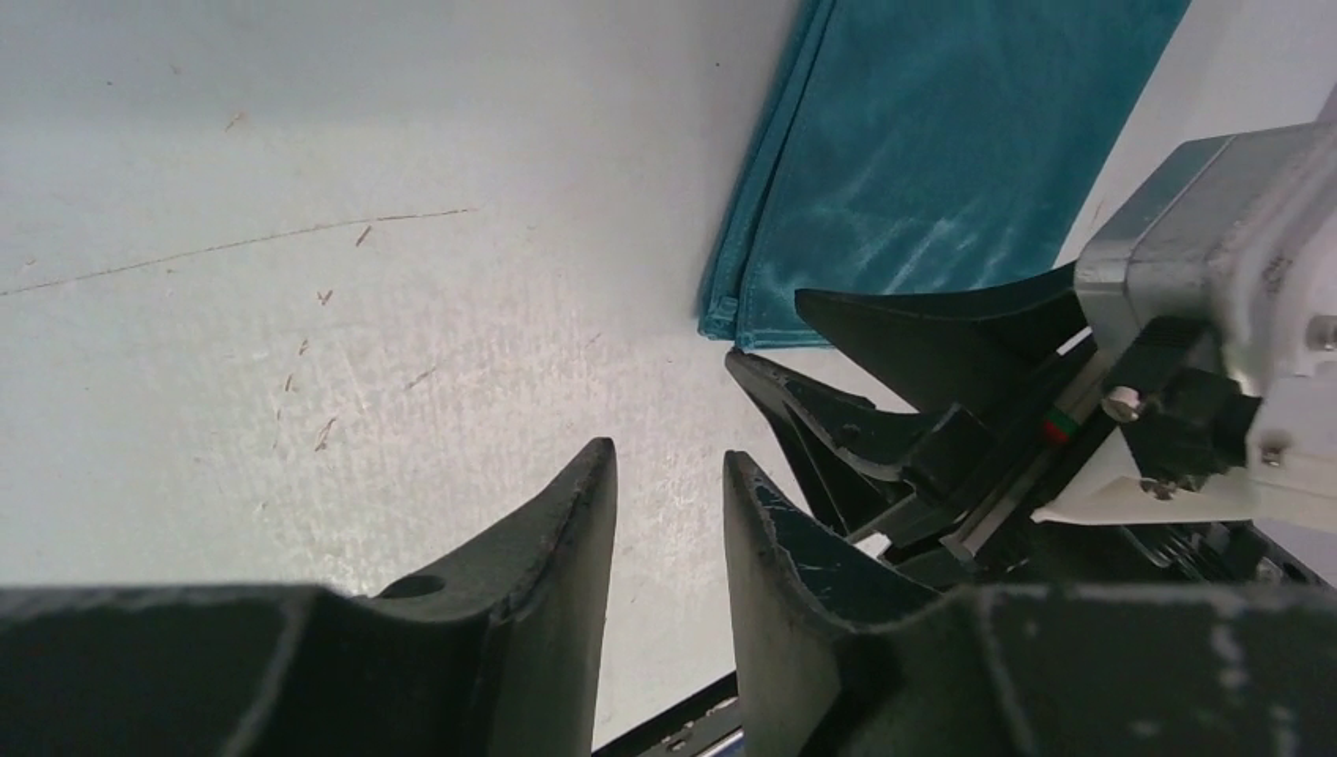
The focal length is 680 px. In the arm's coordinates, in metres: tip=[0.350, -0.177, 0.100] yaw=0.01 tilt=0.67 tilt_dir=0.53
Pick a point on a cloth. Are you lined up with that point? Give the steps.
Cloth: pixel (949, 109)
Where the gripper would land if lowered straight down: (504, 312)
Offset right in the image ≈ 0.201 m
Offset up in the image ≈ 0.039 m
Image right, in the arm's axes = (cos(yaw), sin(yaw)) = (cos(0.01), sin(0.01)) = (1.000, 0.010)
Image up, in the arm's axes = (-sin(yaw), cos(yaw)) = (-0.010, 1.000)
Move = offset right × image right + offset up × image up = 0.201 × (1.000, 0.010) + 0.039 × (-0.010, 1.000) = (0.201, 0.041) m
Goal = tip + move = (0.350, -0.177) + (0.201, 0.041) = (0.551, -0.136) m
Distance to move = √(0.201² + 0.041²) = 0.205 m
Lined up (within 0.02 m)? 0.205 ≥ 0.02, so no
